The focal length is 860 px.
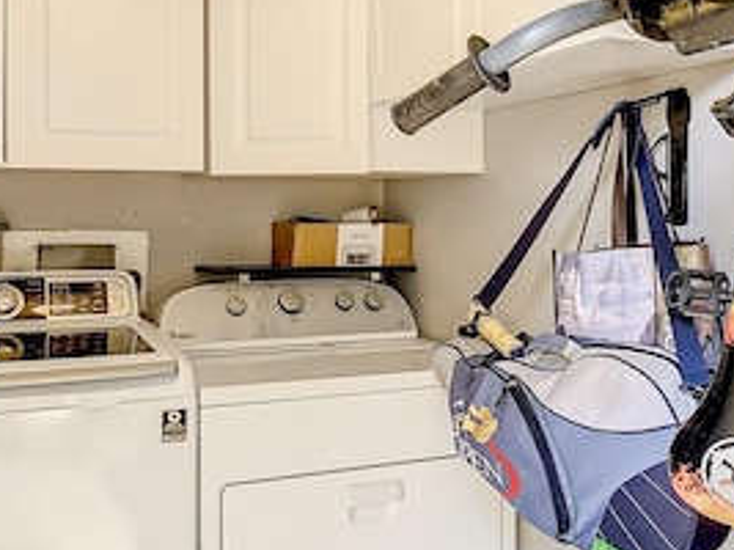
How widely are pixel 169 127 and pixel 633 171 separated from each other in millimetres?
1194

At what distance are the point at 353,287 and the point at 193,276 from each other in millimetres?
471

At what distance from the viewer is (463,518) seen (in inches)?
81.4

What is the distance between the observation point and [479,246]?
224 cm

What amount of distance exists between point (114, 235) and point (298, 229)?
0.52 meters

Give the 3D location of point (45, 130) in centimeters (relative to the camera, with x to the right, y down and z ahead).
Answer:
(-77, -35, 211)

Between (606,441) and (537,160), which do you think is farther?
(537,160)

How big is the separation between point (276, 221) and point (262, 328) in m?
0.37

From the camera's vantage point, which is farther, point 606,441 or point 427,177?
point 427,177

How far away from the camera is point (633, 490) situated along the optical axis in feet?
4.00

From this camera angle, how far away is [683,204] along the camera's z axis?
4.98 feet

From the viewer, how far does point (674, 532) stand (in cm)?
121

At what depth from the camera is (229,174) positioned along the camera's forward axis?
2273mm

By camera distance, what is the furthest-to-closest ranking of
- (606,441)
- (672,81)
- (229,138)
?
(229,138) → (672,81) → (606,441)

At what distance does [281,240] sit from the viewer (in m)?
2.57

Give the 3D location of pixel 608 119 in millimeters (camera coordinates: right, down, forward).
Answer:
(473, -303, 1625)

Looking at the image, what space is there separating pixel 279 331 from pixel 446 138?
29.2 inches

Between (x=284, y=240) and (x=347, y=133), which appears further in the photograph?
(x=284, y=240)

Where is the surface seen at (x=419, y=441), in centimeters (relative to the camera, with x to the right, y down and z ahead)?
(13, 39, 203)

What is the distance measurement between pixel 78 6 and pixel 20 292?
709mm

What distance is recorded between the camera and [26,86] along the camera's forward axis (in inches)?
82.1

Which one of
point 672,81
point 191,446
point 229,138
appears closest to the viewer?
point 672,81

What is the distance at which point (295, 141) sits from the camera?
218cm
